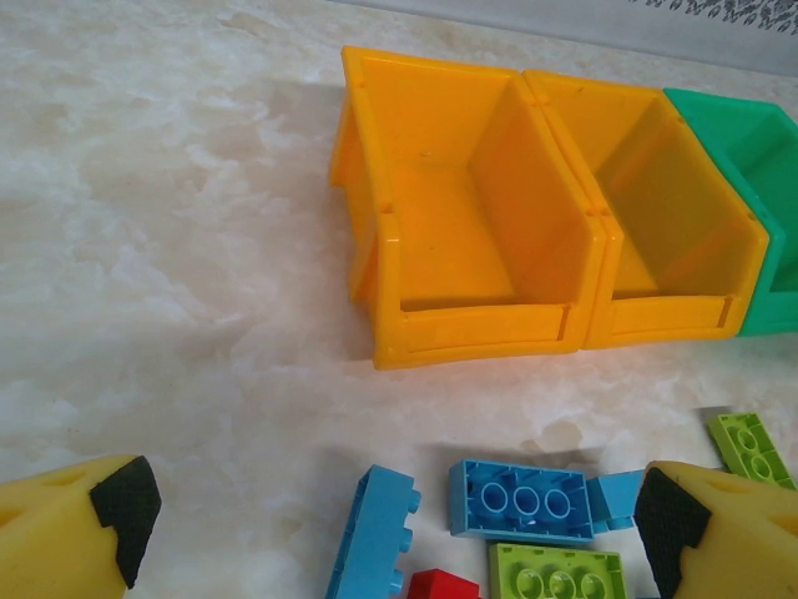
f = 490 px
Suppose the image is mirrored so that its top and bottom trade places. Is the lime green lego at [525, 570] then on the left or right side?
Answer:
right
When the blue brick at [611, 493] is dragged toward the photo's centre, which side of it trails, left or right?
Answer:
right
